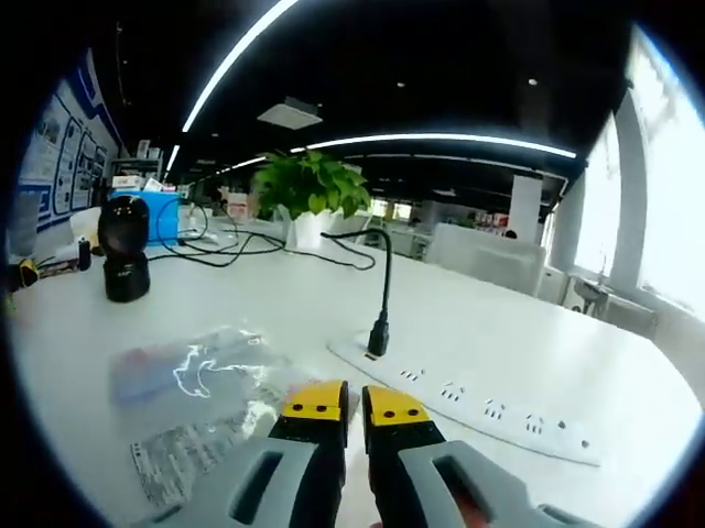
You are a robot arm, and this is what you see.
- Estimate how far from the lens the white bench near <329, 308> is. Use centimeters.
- Looks like 31.2 cm.
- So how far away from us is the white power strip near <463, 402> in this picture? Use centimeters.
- Somewhere near 16.2 cm.
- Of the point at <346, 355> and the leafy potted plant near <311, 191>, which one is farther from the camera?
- That's the leafy potted plant near <311, 191>.
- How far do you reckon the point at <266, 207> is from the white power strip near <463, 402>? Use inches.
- Approximately 27.3 in.
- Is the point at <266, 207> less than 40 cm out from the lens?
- no
